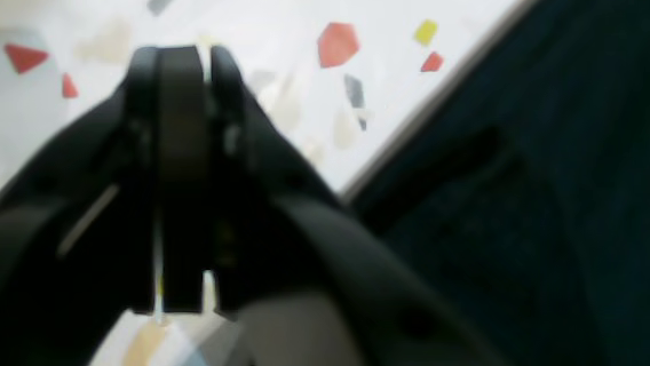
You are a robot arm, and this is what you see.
Give me the direct distance from the spot at (417, 151) to the spot at (9, 65). Answer in inches. Digits only.

4.8

Which is the more faraway one, the spot at (307, 22) or the spot at (9, 65)?

spot at (307, 22)

The spot at (613, 325): how much farther than the spot at (385, 12) (inches)? Digits only.

3.1

I'm wondering how far the spot at (363, 101) is from the spot at (597, 113). Answer in inches. Digits only.

3.6

